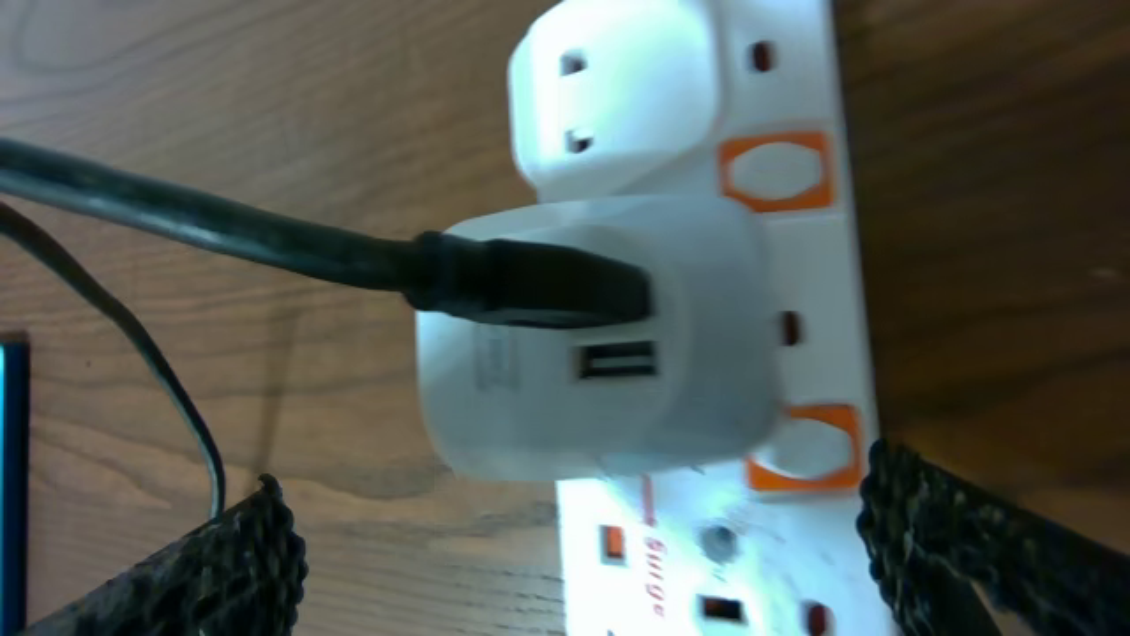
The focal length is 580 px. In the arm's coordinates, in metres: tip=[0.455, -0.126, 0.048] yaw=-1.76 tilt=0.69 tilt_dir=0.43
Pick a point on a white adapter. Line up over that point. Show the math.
White adapter: at (601, 361)
Spot straight below the gripper: (622, 492)
Offset right in the picture ≈ 0.009 m (measured parallel to the ground, though from here the point appears left of the landing spot)
Offset up in the picture ≈ 0.027 m
Picture right, in the arm's axes = (cos(yaw), sin(yaw)) = (cos(-1.76), sin(-1.76)) = (-0.188, -0.982)
Picture up, in the arm's axes = (-sin(yaw), cos(yaw)) = (0.982, -0.188)
Move = offset right * picture right + offset up * picture up = 0.009 * (-0.188, -0.982) + 0.027 * (0.982, -0.188) = (0.025, -0.014) m
Target = tip + move = (0.455, -0.126) + (0.025, -0.014) = (0.480, -0.140) m
Distance to move = sqrt(0.025^2 + (-0.014)^2) = 0.029 m
Already lined up (within 0.02 m)? 0.029 >= 0.02, so no
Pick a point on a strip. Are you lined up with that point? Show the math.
Strip: at (583, 566)
Spot straight below the gripper: (622, 492)
Offset right in the picture ≈ -0.010 m
Offset up in the picture ≈ -0.017 m
Picture right, in the arm's axes = (cos(yaw), sin(yaw)) = (cos(-1.76), sin(-1.76)) = (-0.188, -0.982)
Picture up, in the arm's axes = (-sin(yaw), cos(yaw)) = (0.982, -0.188)
Move = offset right * picture right + offset up * picture up = -0.010 * (-0.188, -0.982) + (-0.017) * (0.982, -0.188) = (-0.015, 0.013) m
Target = tip + move = (0.455, -0.126) + (-0.015, 0.013) = (0.440, -0.113) m
Distance to move = sqrt((-0.015)^2 + 0.013^2) = 0.01985 m
Lined up (within 0.02 m)? 0.01985 < 0.02, so yes
